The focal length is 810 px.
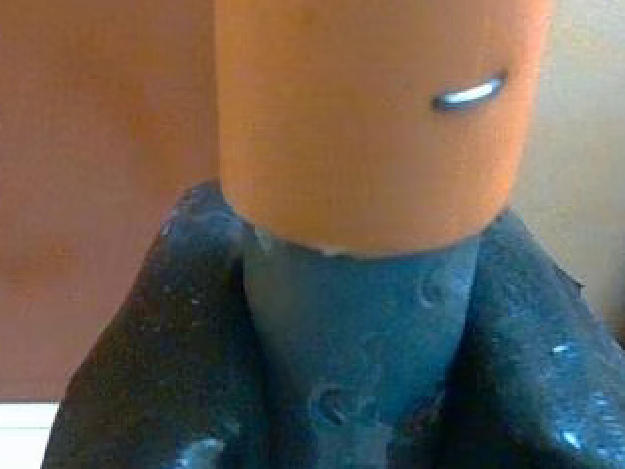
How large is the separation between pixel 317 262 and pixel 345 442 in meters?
0.020

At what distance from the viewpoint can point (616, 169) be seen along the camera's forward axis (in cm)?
97.9

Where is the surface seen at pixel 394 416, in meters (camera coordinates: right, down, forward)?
(0.007, 0.016, 0.073)

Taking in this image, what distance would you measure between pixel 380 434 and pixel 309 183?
27 millimetres

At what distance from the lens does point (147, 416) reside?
61 mm

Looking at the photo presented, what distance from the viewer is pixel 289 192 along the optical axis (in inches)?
2.36

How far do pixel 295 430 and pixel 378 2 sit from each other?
38mm

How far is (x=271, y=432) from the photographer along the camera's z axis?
0.249 ft

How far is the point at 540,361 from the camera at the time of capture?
0.065m

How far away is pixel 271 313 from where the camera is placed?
2.67 inches

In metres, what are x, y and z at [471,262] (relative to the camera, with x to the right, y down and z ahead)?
(0.013, 0.002, 0.068)

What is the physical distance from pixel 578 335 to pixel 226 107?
3.3 cm

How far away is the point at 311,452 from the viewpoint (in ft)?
0.249

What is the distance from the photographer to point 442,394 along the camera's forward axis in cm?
7.5

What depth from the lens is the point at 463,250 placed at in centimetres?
6.5

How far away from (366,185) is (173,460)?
0.079 ft

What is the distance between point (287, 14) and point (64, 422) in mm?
36

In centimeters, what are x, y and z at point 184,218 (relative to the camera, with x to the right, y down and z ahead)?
(-1.2, -0.2, 7.6)
